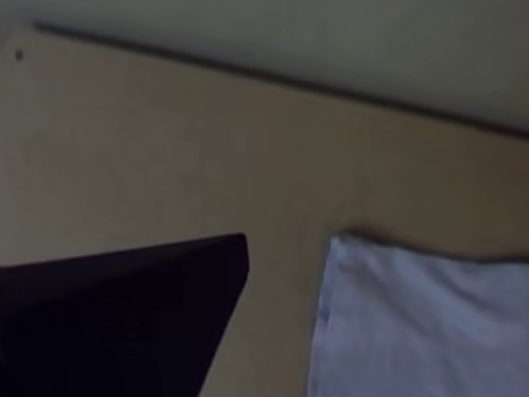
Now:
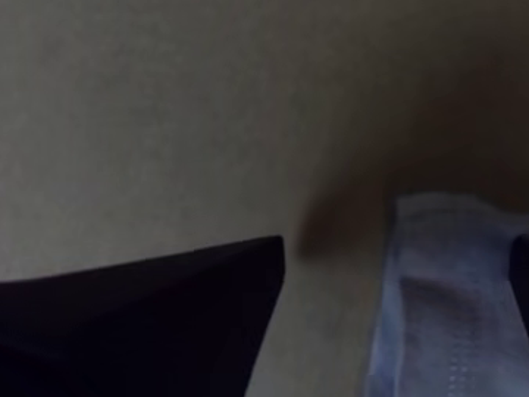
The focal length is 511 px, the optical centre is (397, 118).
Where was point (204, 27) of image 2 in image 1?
[251, 165]
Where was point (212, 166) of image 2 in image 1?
[257, 223]
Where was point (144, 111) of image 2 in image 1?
[223, 197]
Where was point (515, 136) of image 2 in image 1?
[379, 220]
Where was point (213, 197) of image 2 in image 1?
[257, 235]
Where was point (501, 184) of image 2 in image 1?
[374, 237]
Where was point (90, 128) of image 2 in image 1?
[192, 201]
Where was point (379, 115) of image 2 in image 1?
[327, 208]
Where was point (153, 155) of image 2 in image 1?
[228, 216]
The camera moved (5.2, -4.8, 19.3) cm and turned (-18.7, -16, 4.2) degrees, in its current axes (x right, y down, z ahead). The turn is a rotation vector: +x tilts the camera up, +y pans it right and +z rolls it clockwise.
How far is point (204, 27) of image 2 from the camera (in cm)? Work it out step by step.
Same point in image 1: (251, 165)
Lens distortion: too large to triangulate
Depth by eye ≈ 13.8 cm
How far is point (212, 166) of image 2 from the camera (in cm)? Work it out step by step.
Same point in image 1: (257, 223)
Lens distortion: too large to triangulate
Depth by eye ≈ 12.7 cm
